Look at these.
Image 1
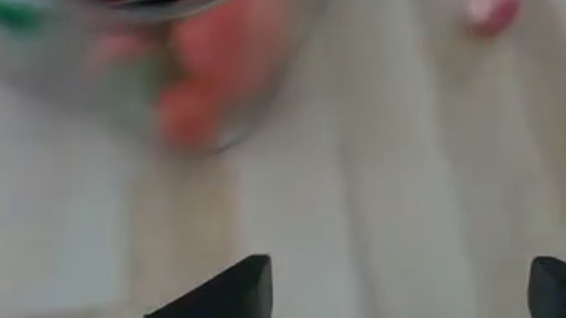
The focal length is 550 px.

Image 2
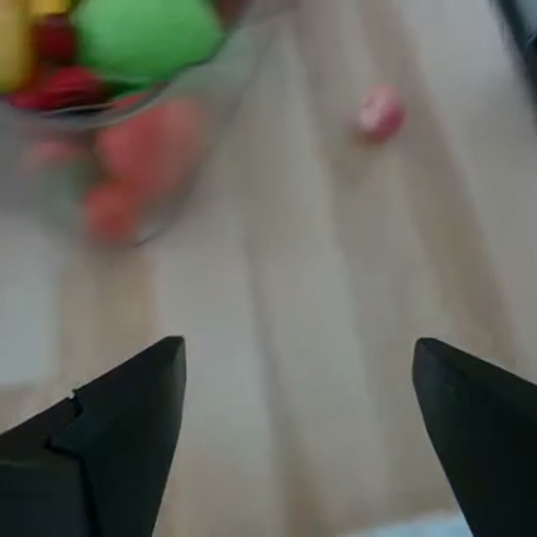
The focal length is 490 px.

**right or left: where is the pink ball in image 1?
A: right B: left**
A

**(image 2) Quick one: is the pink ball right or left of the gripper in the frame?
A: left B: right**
B

